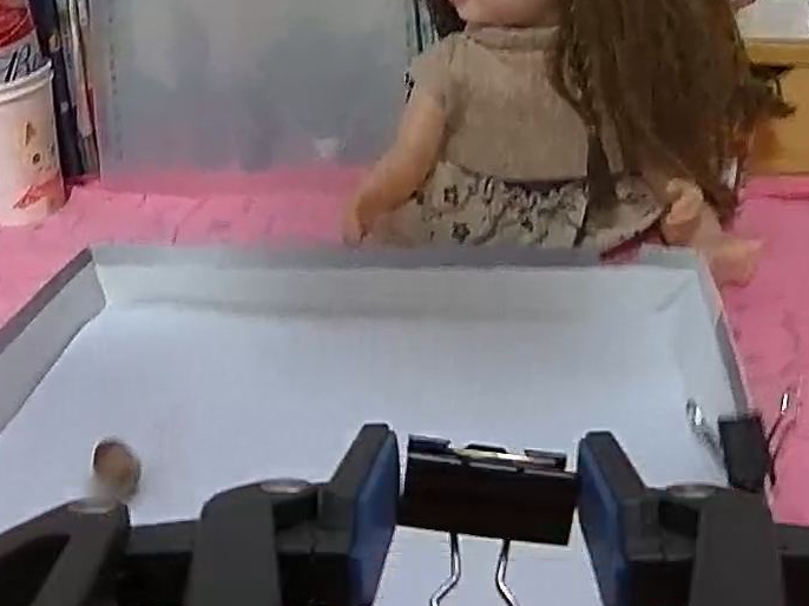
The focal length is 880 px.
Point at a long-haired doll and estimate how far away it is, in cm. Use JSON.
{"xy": [556, 77], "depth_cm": 43.5}
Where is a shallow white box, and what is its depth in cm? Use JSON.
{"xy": [379, 336], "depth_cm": 39.5}
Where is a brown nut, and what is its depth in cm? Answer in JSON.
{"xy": [116, 461], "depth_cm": 29.5}
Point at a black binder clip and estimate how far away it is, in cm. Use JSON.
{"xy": [488, 487], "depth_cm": 12.9}
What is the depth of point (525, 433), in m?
0.328
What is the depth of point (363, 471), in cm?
11.5
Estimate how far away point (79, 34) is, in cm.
55.5
